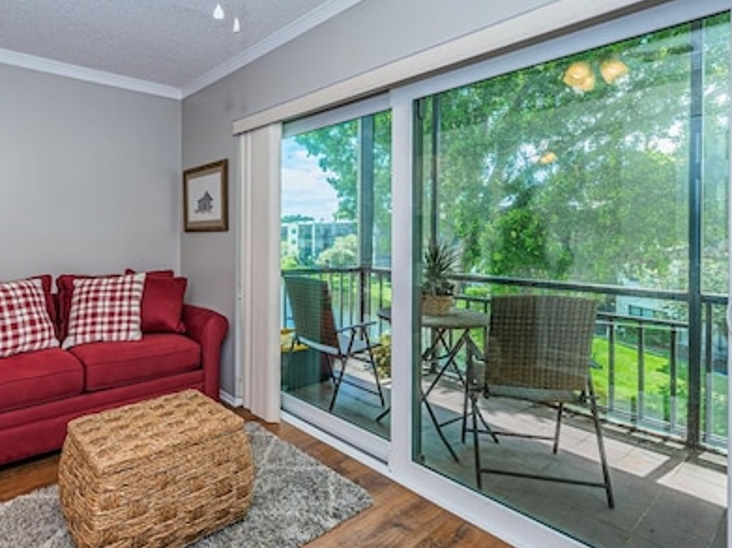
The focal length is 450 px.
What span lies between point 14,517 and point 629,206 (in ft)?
8.59

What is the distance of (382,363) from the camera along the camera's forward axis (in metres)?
2.64

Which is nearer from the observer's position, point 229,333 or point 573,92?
point 573,92

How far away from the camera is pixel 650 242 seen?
166 cm

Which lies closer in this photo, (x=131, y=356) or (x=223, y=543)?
(x=223, y=543)

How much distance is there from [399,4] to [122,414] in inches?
84.2

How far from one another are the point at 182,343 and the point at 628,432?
2.26 m

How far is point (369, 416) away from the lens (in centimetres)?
270

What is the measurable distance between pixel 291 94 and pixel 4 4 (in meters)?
1.58

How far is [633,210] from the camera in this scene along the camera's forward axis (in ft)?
5.52

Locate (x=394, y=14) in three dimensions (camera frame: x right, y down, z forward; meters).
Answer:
(0.10, -1.18, 2.07)

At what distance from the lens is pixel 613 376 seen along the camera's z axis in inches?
72.0

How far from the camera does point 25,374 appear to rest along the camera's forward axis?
2.01m

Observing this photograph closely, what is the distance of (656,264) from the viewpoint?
1.66 m

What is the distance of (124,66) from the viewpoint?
2.88 m

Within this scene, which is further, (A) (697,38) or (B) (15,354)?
(B) (15,354)

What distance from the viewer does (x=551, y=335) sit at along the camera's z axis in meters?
1.95

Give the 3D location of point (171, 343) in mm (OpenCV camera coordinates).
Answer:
(-1247, 438, 2670)

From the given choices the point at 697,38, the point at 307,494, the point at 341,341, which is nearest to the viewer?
the point at 697,38

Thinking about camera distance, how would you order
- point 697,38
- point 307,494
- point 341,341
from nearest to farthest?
point 697,38, point 307,494, point 341,341

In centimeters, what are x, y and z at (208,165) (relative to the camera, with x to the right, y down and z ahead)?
(-121, -82, 321)

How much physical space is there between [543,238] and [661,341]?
1.61 feet

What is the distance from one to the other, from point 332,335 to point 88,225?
77.3 inches
